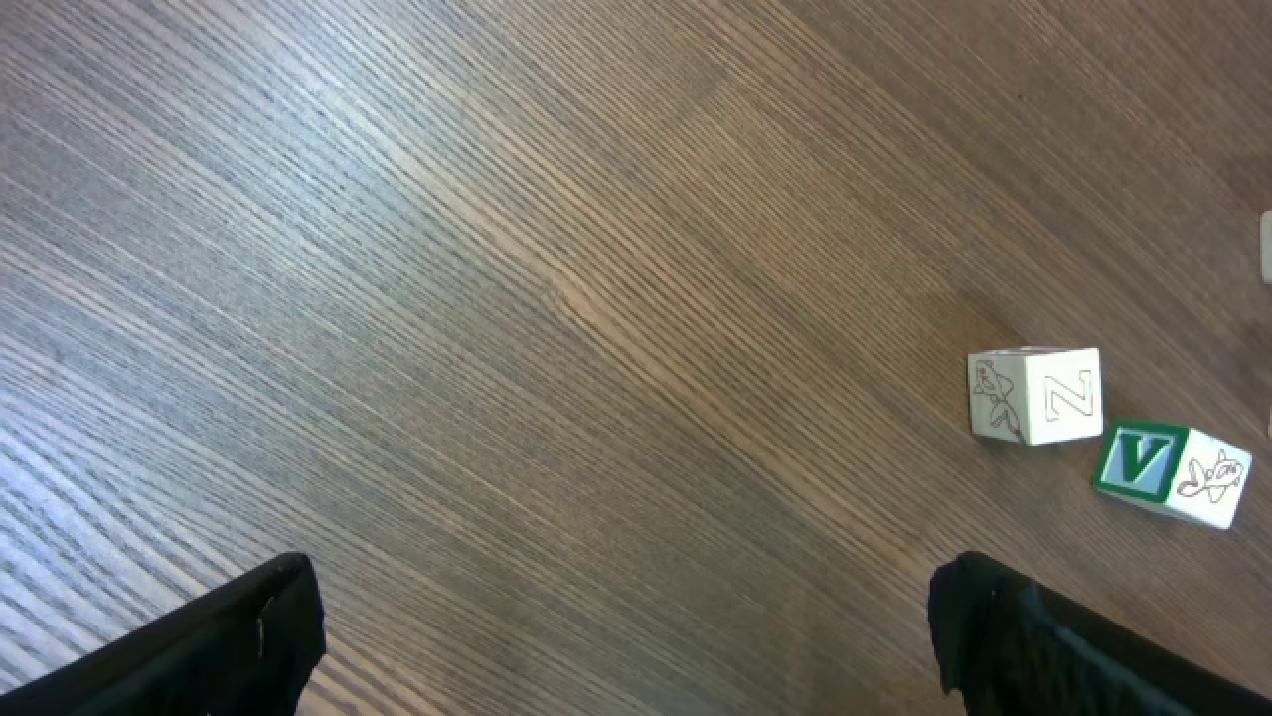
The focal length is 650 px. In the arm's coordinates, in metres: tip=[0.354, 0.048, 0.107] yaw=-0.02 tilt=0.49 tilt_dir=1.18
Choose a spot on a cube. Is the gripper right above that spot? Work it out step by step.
Cube: at (1030, 384)
Spot straight below the gripper: (566, 459)
Offset right in the image ≈ 0.149 m
Offset up in the image ≈ 0.027 m
Image right, in the arm's axes = (cos(yaw), sin(yaw)) = (cos(-0.02), sin(-0.02)) = (1.000, -0.020)
Image up, in the arm's axes = (-sin(yaw), cos(yaw)) = (0.020, 1.000)
Move = offset right × image right + offset up × image up = 0.149 × (1.000, -0.020) + 0.027 × (0.020, 1.000) = (0.150, 0.024) m
Goal = tip + move = (0.354, 0.048) + (0.150, 0.024) = (0.504, 0.072) m
Length of the move = √(0.150² + 0.024²) = 0.152 m
Lined up (within 0.02 m)? 0.152 ≥ 0.02, so no
